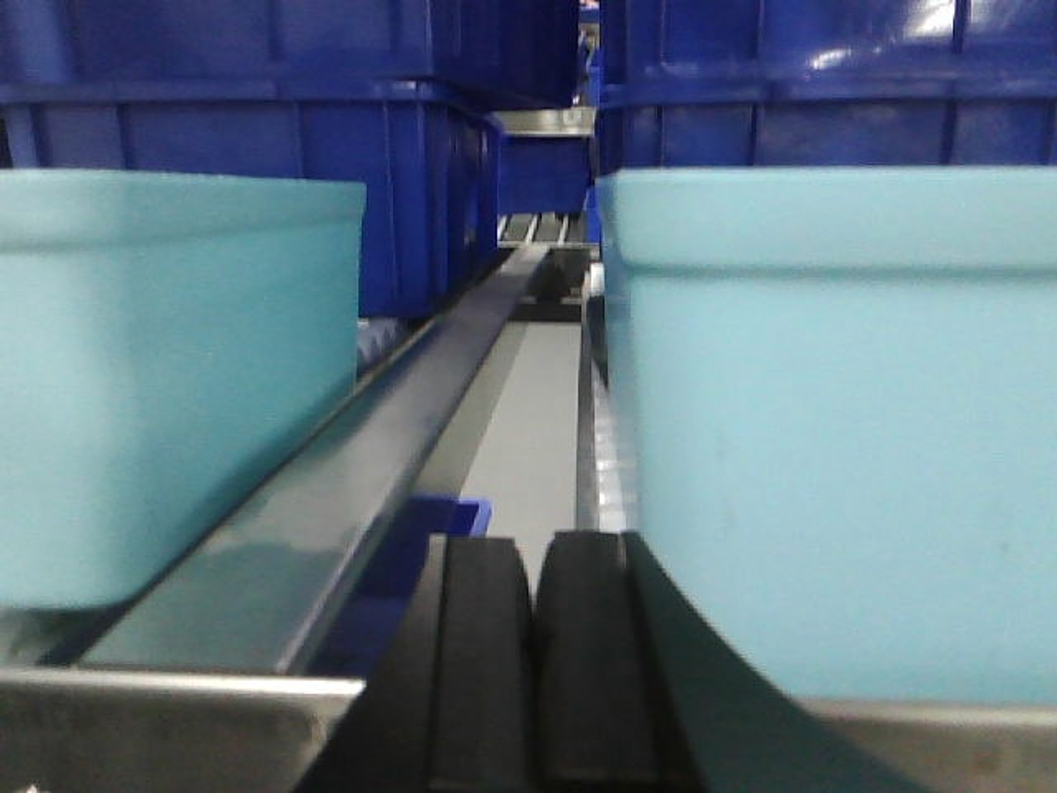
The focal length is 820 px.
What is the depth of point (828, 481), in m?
0.196
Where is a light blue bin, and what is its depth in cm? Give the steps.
Position in the image: (177, 309)
Opposite edges: (182, 175), (182, 550)
Size in the image = 550 - 175 = 375 px
Real size ≈ 11.2 cm
Depth = focal length * real size / size in the image = 820 * 11.2 / 375 = 24.5 cm
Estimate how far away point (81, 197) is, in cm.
19.9
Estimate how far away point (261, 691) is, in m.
0.188
